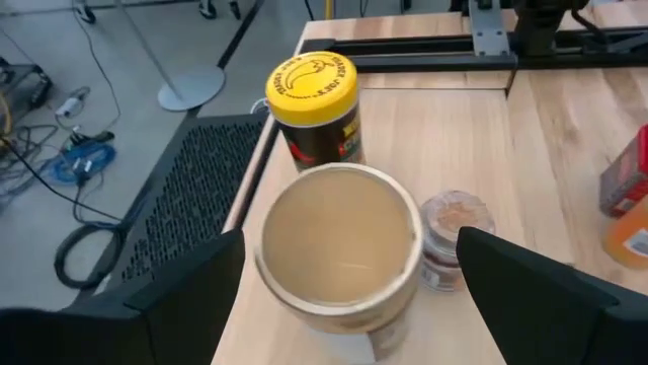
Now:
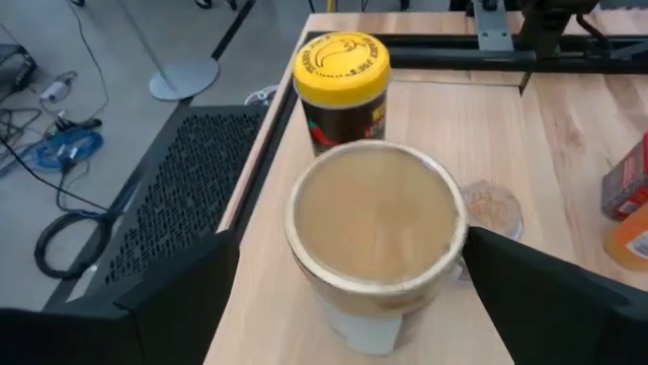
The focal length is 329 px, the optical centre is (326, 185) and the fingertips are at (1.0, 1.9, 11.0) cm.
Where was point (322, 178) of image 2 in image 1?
[288, 205]
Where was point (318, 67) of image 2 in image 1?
[288, 89]
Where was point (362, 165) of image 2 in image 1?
[327, 190]
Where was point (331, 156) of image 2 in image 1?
[297, 182]
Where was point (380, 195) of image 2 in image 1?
[344, 219]
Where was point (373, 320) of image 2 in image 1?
[342, 337]
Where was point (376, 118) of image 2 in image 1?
[348, 133]
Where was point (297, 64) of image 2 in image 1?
[269, 86]
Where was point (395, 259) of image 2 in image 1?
[355, 281]
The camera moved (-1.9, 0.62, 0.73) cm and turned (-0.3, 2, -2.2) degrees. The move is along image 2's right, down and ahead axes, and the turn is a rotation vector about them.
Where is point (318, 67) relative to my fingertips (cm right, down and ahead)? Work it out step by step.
Same point in image 1: (288, 89)
Lens distortion: small
Corrected for the turn = (288, 89) rotated by (0.3, -2, 2.2) degrees = (280, 85)
Parallax in x = 280 - 318 = -38 px
Pixels from centre = 280 - 326 = -46 px
Depth = (focal length * move right - pixels from centre * move ahead) / parallax = (329 * (-1.9) - (-46) * 0.73) / (-38) = (-625.1 - (-33.58)) / (-38) = -591.52 / (-38) = 15.6 cm
Right of the camera = (x - centre x) * depth / focal length = (318 - 326) * 15.6 / 329 = -0.4 cm
Down from the camera = (y - centre y) * depth / focal length = (67 - 185) * 15.6 / 329 = -5.6 cm
Offset = (right, down, depth) - fingertips = (-0.4, -5.6, 15.6) - (1.0, 1.9, 11.0) = (-1.4, -7.5, 4.6) cm
Would the fingertips close on that exact spot? no
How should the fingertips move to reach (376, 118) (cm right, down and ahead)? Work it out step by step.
Same point in image 1: (348, 133)
Lens distortion: small
Corrected for the turn = (348, 133) rotated by (0.3, -2, 2.2) degrees = (339, 132)
Parallax in x = 339 - 376 = -37 px
Pixels from centre = 339 - 326 = 13 px
Depth = (focal length * move right - pixels from centre * move ahead) / parallax = (329 * (-1.9) - 13 * 0.73) / (-37) = (-625.1 - 9.49) / (-37) = -634.59 / (-37) = 17.2 cm
Right of the camera = (x - centre x) * depth / focal length = (376 - 326) * 17.2 / 329 = 2.6 cm
Down from the camera = (y - centre y) * depth / focal length = (118 - 185) * 17.2 / 329 = -3.5 cm
Offset = (right, down, depth) - fingertips = (2.6, -3.5, 17.2) - (1.0, 1.9, 11.0) = (1.6, -5.4, 6.2) cm
Would the fingertips close on that exact spot? no
